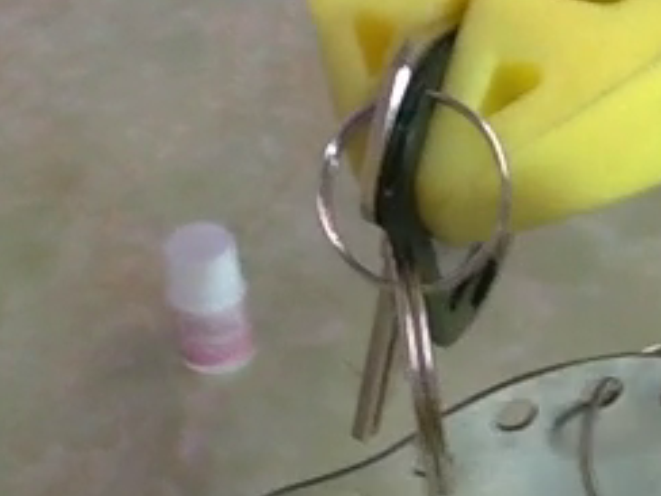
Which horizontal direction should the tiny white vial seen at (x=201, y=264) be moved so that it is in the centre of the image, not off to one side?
right

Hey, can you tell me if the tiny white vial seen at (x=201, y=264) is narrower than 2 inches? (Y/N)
Y

